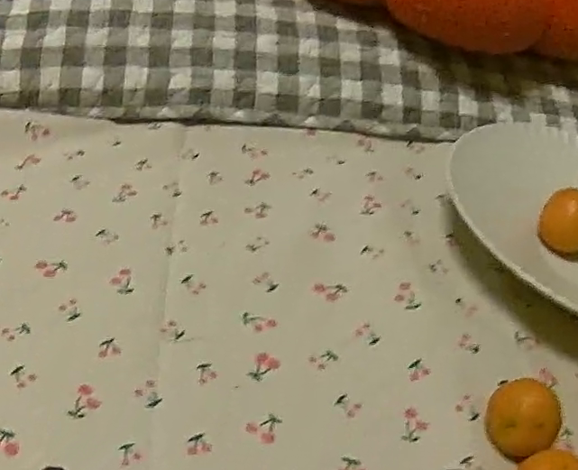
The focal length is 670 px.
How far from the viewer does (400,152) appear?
18.71 inches

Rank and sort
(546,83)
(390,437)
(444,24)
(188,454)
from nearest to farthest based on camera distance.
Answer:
(188,454)
(390,437)
(444,24)
(546,83)

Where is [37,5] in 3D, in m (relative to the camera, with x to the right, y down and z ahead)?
(-0.183, -0.175, 0.455)

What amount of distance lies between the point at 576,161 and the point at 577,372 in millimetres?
186

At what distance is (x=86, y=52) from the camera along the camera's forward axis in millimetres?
446

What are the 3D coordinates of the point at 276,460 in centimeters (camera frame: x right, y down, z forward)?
(-0.5, 9.6, 27.4)

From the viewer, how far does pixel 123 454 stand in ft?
0.867

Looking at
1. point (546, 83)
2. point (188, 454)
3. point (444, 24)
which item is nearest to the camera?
point (188, 454)

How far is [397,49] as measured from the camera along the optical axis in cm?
49.8

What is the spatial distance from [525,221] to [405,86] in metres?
0.136

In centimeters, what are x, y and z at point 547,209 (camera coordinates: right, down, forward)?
(16.4, -1.9, 40.6)

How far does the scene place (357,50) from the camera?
48.9cm

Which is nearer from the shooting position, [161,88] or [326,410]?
[326,410]

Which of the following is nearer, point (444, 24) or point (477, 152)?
point (477, 152)

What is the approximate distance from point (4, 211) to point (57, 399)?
0.145 metres

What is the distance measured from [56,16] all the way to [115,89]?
3.03 inches

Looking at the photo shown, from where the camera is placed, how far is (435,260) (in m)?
0.389

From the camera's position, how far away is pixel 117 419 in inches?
10.93

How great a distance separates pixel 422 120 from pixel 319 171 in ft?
0.315

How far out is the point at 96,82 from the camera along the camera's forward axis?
445 millimetres

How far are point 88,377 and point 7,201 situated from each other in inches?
5.81

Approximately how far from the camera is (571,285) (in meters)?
0.388

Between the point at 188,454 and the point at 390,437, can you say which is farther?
the point at 390,437
